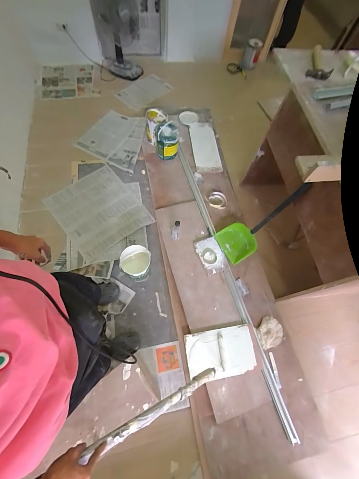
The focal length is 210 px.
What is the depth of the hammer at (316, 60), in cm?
111.0
